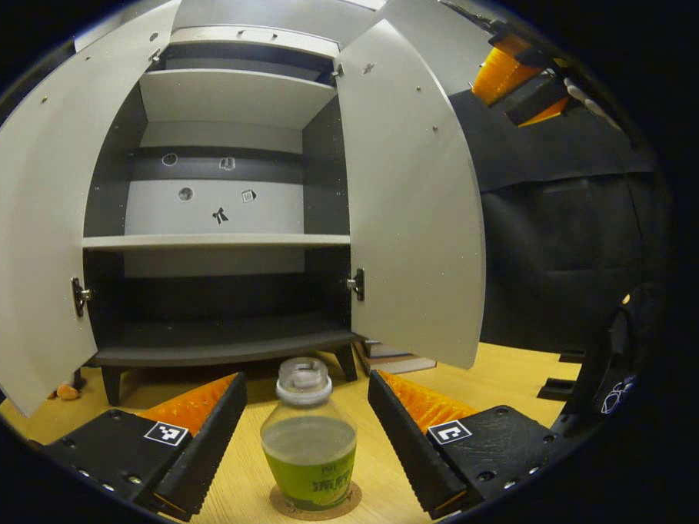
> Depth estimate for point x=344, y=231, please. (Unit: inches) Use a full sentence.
The distance between the camera and point x=344, y=231 comes out to 18.6 in.
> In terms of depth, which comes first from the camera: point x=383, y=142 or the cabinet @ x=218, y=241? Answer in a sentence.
Of the two, point x=383, y=142 and the cabinet @ x=218, y=241, the one nearest the camera is the cabinet @ x=218, y=241.
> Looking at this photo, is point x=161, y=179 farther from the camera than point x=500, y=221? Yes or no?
No.
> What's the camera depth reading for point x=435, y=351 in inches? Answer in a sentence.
In this image, the depth of point x=435, y=351 is roughly 11.1 in.
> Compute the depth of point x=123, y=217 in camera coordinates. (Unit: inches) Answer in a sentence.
By my estimate, point x=123, y=217 is 15.0 in from the camera.
